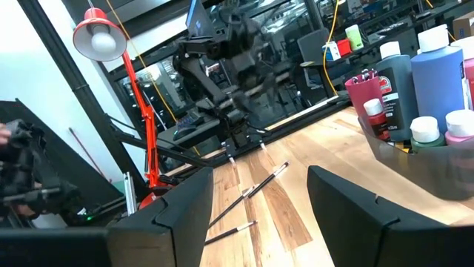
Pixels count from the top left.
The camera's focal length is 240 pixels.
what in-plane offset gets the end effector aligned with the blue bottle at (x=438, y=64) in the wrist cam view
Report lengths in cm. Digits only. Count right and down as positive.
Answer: +21.9, -3.3
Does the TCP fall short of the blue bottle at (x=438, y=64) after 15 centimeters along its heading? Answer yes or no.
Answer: yes
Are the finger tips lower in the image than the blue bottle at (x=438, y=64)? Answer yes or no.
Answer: yes
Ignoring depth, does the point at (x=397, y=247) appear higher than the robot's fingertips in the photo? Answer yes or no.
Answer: no
